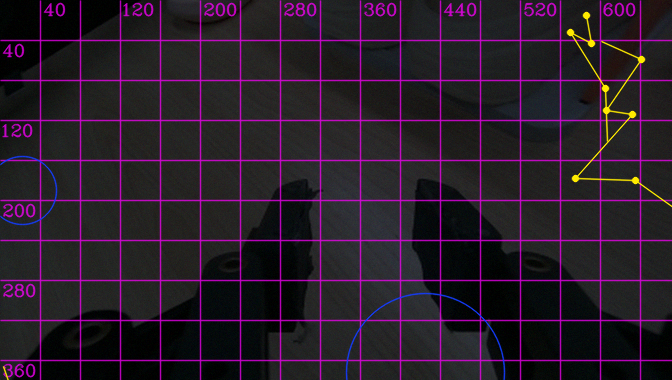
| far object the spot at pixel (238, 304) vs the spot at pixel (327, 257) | The spot at pixel (327, 257) |
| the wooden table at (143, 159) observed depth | 27 centimetres |
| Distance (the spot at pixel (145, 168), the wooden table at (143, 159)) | 1 centimetre |
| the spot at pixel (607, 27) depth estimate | 22 centimetres |
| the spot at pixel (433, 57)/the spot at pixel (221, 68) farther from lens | The spot at pixel (221, 68) |
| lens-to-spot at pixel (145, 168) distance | 27 centimetres |
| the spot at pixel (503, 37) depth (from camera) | 17 centimetres |
